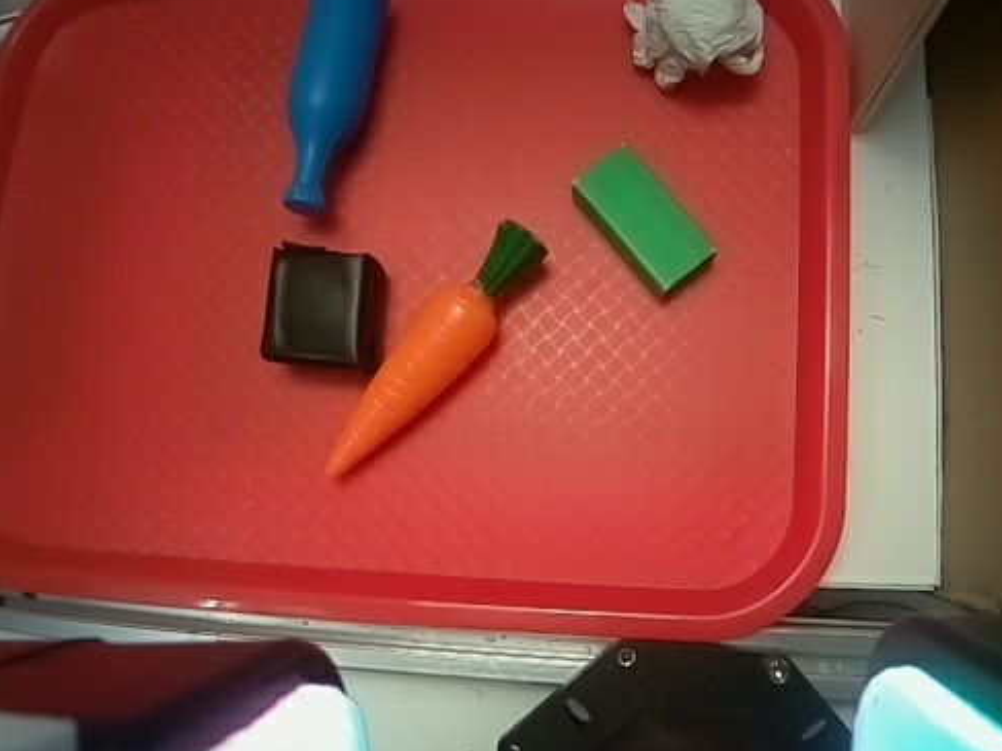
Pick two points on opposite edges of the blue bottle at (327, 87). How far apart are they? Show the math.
Actual size ≈ 3.3 cm
Edges: (291, 79), (369, 97)
Size in pixels = √((369 - 291)² + (97 - 79)²) = 80 px
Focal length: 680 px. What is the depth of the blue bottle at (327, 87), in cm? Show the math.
Distance = focal length × actual size / size in pixels = 680 × 3.3 / 80 = 28.1 cm
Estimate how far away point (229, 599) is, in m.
0.282
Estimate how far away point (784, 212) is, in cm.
30.1
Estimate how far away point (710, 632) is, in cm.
27.8
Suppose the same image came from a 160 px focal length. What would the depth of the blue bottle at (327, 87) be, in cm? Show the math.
Distance = focal length × actual size / size in pixels = 160 × 3.3 / 80 = 6.6 cm
